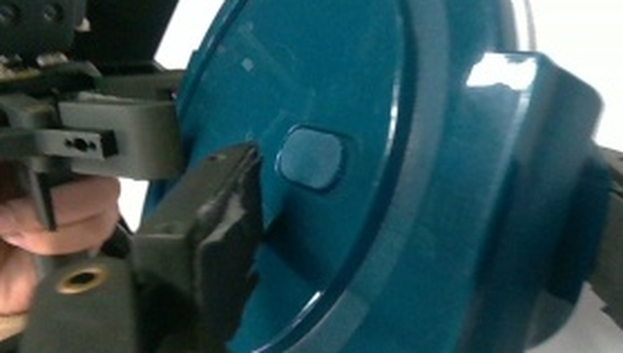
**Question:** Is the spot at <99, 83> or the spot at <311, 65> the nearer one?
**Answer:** spot at <311, 65>

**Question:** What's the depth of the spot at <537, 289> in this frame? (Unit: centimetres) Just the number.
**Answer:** 7.2

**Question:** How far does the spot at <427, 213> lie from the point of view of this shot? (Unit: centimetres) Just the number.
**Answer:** 7.6

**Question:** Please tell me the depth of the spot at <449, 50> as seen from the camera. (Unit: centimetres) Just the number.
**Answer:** 7.9

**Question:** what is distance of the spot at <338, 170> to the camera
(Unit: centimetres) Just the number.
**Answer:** 9.2

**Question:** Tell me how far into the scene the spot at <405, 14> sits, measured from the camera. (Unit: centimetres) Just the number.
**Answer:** 7.9

